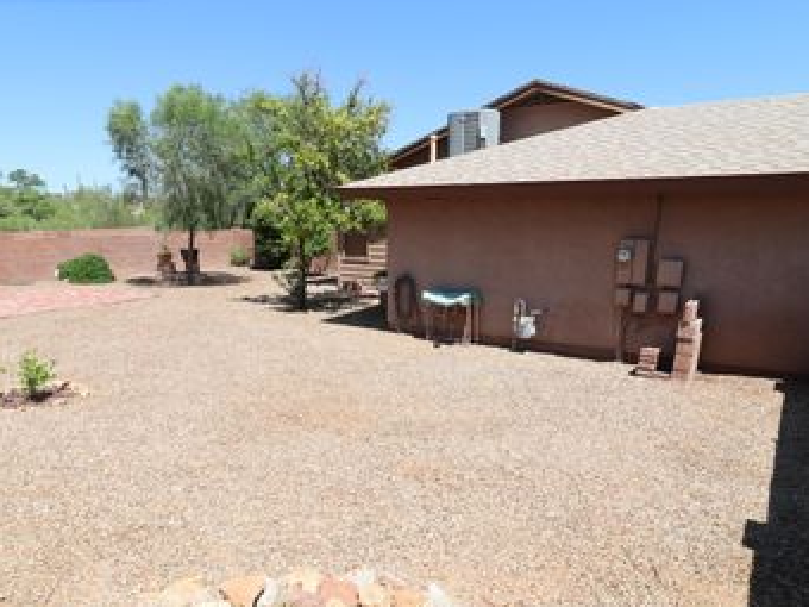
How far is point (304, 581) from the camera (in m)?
3.180
